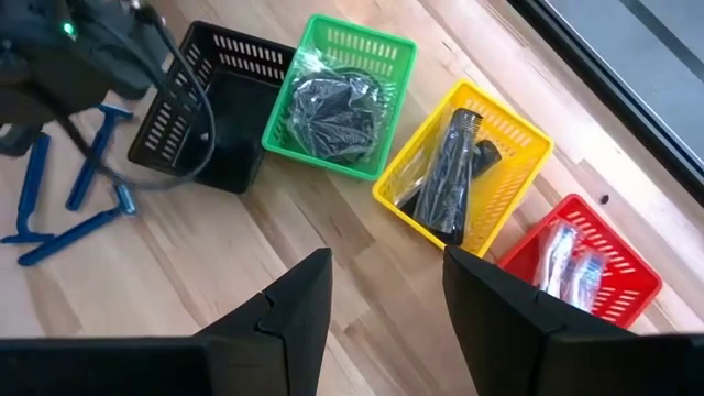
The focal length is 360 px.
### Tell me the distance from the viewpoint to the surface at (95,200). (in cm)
Approximately 35.7 cm

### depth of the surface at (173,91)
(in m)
Approximately 0.338 m

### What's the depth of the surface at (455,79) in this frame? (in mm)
Approximately 415 mm

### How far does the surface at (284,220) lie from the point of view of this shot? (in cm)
Approximately 36.5 cm

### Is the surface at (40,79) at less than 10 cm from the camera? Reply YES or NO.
NO

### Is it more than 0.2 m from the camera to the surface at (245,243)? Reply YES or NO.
YES

